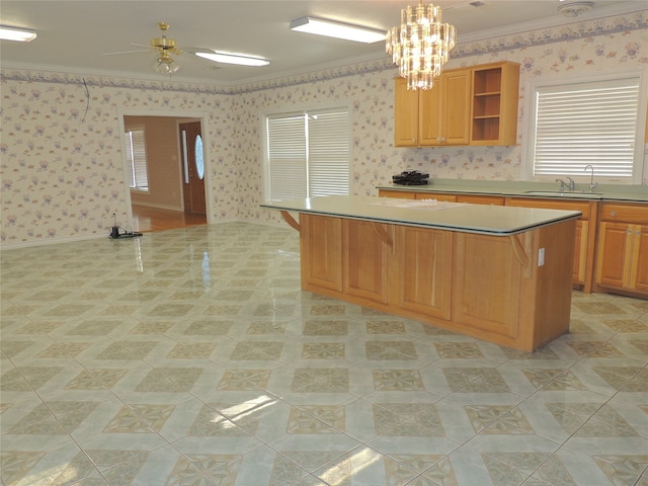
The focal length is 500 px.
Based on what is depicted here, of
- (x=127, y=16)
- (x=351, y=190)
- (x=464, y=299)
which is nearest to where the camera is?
(x=464, y=299)

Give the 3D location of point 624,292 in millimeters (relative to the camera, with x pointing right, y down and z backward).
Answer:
(2732, 447, -4566)

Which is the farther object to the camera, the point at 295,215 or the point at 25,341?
the point at 295,215

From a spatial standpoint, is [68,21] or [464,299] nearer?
[464,299]

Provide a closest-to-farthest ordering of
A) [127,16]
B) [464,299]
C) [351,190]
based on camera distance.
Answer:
1. [464,299]
2. [127,16]
3. [351,190]

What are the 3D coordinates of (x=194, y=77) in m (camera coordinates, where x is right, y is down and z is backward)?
(-2.20, -2.82, -8.54)

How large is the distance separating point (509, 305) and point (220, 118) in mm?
7136

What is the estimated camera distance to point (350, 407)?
8.70 ft

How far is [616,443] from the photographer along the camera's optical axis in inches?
89.7

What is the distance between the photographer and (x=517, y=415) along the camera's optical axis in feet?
8.34

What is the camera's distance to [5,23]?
4914 millimetres

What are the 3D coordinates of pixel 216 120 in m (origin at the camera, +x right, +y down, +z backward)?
(-1.97, -2.22, -9.15)

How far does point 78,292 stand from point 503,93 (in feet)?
15.8

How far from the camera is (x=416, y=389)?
9.33 feet

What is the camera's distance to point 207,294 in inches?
190

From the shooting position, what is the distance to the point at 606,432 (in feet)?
7.79

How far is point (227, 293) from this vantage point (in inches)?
191

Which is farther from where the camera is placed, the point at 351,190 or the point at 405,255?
the point at 351,190

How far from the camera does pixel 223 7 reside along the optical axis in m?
4.49

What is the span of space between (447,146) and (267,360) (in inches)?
146

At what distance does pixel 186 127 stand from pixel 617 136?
8130mm

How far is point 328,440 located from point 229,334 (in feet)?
5.27

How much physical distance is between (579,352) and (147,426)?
2.69m
